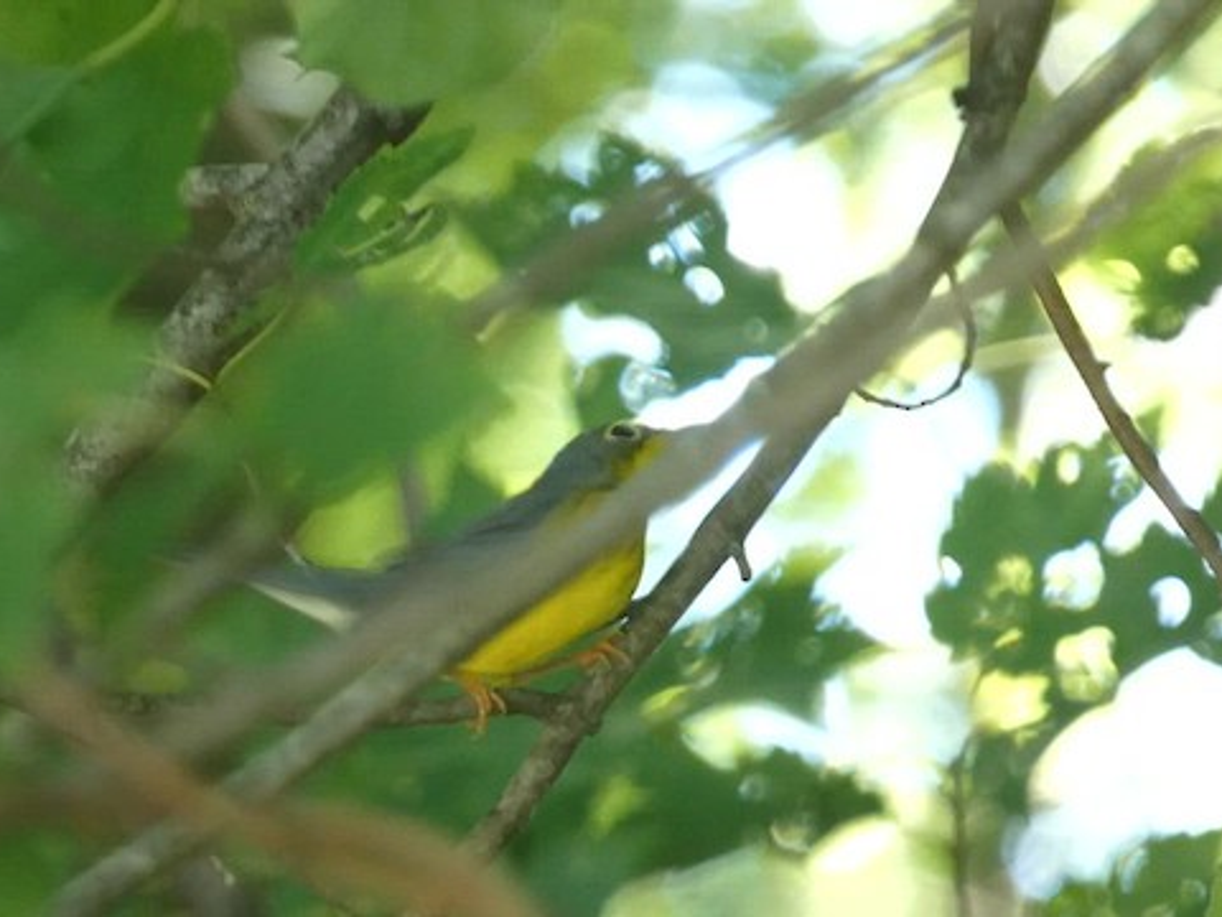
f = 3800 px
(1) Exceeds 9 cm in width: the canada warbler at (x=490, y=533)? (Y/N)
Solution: N
